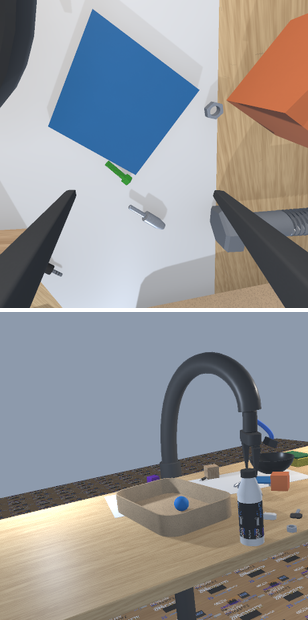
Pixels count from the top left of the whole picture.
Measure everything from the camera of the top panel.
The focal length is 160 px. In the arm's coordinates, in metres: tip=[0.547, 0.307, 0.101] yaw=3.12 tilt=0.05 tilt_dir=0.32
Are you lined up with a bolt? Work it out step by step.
Bolt: at (119, 173)
Where the gripper would land: (143, 166)
Offset right in the image ≈ -0.019 m
Offset up in the image ≈ -0.003 m
Image right, in the arm's axes = (cos(yaw), sin(yaw)) = (cos(3.12), sin(3.12)) = (-1.000, 0.022)
Image up, in the arm's axes = (-sin(yaw), cos(yaw)) = (-0.022, -1.000)
Move = offset right × image right + offset up × image up = -0.019 × (-1.000, 0.022) + (-0.003) × (-0.022, -1.000) = (0.019, 0.003) m
Goal = tip + move = (0.547, 0.307) + (0.019, 0.003) = (0.566, 0.310) m
Length of the move = √(0.019² + 0.003²) = 0.019 m
Lined up (within 0.02 m)? 0.019 < 0.02, so yes
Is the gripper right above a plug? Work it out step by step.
Plug: at (149, 218)
Where the gripper would land: (143, 166)
Offset right in the image ≈ 0.007 m
Offset up in the image ≈ -0.048 m
Image right, in the arm's axes = (cos(yaw), sin(yaw)) = (cos(3.12), sin(3.12)) = (-1.000, 0.022)
Image up, in the arm's axes = (-sin(yaw), cos(yaw)) = (-0.022, -1.000)
Move = offset right × image right + offset up × image up = 0.007 × (-1.000, 0.022) + (-0.048) × (-0.022, -1.000) = (-0.006, 0.048) m
Goal = tip + move = (0.547, 0.307) + (-0.006, 0.048) = (0.541, 0.355) m
Length of the move = √((-0.006)² + 0.048²) = 0.048 m
Lined up (within 0.02 m)? 0.048 ≥ 0.02, so no
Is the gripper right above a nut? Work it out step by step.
Nut: at (217, 112)
Where the gripper would land: (143, 166)
Offset right in the image ≈ 0.046 m
Offset up in the image ≈ 0.043 m
Image right, in the arm's axes = (cos(yaw), sin(yaw)) = (cos(3.12), sin(3.12)) = (-1.000, 0.022)
Image up, in the arm's axes = (-sin(yaw), cos(yaw)) = (-0.022, -1.000)
Move = offset right × image right + offset up × image up = 0.046 × (-1.000, 0.022) + 0.043 × (-0.022, -1.000) = (-0.047, -0.042) m
Goal = tip + move = (0.547, 0.307) + (-0.047, -0.042) = (0.500, 0.265) m
Length of the move = √((-0.047)² + (-0.042)²) = 0.063 m
Lined up (within 0.02 m)? 0.063 ≥ 0.02, so no
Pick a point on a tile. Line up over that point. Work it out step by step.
Tile: at (118, 96)
Where the gripper would land: (143, 166)
Offset right in the image ≈ -0.018 m
Offset up in the image ≈ 0.052 m
Image right, in the arm's axes = (cos(yaw), sin(yaw)) = (cos(3.12), sin(3.12)) = (-1.000, 0.022)
Image up, in the arm's axes = (-sin(yaw), cos(yaw)) = (-0.022, -1.000)
Move = offset right × image right + offset up × image up = -0.018 × (-1.000, 0.022) + 0.052 × (-0.022, -1.000) = (0.017, -0.052) m
Goal = tip + move = (0.547, 0.307) + (0.017, -0.052) = (0.564, 0.255) m
Length of the move = √(0.017² + (-0.052)²) = 0.055 m
Lined up already (within 0.02 m)? 0.055 ≥ 0.02, so no
